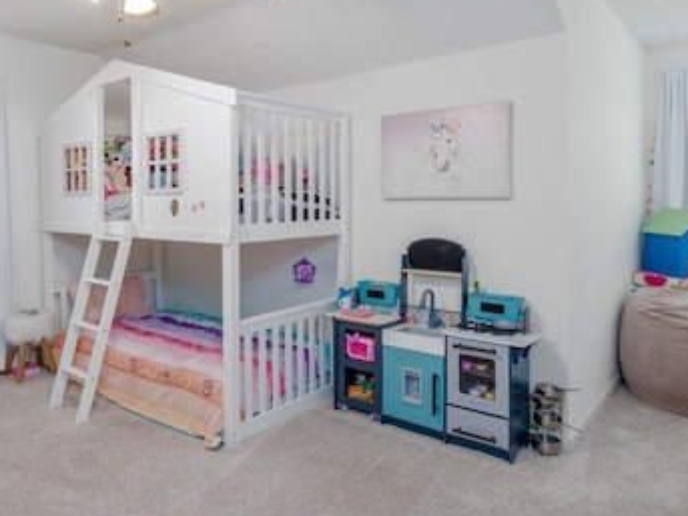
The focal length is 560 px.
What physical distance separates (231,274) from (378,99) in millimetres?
1568

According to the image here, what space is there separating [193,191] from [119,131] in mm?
1994

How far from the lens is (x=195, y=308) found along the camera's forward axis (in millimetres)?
4826

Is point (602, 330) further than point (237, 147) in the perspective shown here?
Yes

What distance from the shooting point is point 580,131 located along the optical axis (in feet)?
10.9

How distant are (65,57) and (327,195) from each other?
8.38 feet

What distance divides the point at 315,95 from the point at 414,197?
3.67ft

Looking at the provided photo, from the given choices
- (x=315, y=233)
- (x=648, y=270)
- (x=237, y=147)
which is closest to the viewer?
(x=237, y=147)

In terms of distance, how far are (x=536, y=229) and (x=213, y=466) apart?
2.11 meters

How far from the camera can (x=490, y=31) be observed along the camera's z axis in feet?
10.3

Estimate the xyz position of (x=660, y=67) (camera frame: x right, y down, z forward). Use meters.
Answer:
(2.50, -1.56, 4.75)

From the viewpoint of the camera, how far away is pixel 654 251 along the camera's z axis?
4.49 meters

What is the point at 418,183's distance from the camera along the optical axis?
3.55m

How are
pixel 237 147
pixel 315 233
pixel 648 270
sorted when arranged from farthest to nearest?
pixel 648 270 → pixel 315 233 → pixel 237 147

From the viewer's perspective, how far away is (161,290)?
4971 millimetres

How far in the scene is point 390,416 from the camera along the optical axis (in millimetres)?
3344

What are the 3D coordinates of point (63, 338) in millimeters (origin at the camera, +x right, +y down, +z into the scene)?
(-2140, 603, 4025)

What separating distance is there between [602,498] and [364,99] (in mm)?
2553

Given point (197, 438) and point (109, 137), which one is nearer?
point (197, 438)

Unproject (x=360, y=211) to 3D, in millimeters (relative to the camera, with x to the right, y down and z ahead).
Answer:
(85, -331, 3850)

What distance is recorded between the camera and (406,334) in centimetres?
329

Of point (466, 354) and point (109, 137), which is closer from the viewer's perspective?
point (466, 354)

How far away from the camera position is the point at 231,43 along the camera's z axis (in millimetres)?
3793
